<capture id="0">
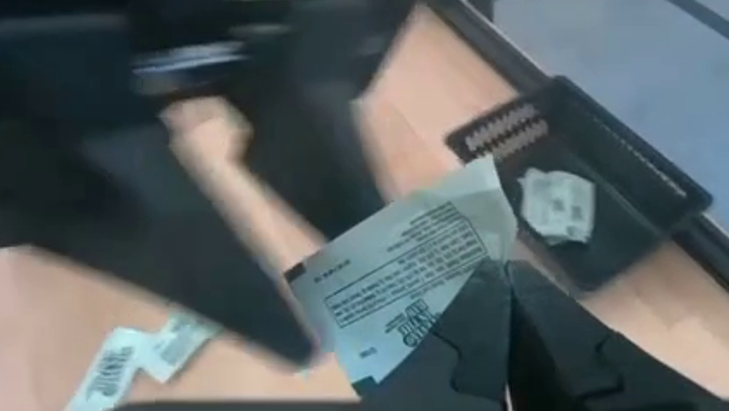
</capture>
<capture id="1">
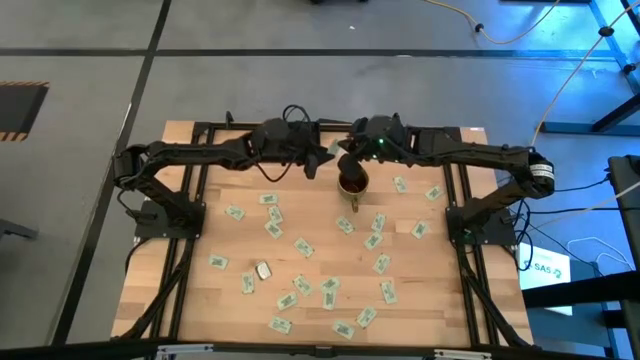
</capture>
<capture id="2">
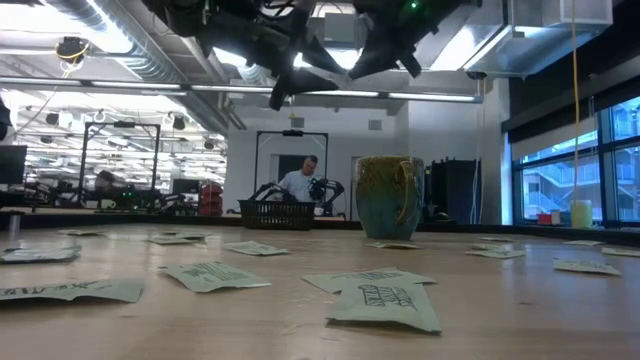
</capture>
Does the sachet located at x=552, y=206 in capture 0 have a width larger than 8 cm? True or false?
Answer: False.
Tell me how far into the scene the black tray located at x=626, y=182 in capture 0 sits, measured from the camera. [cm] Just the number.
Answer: 41.6
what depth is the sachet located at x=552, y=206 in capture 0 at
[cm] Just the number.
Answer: 41.2
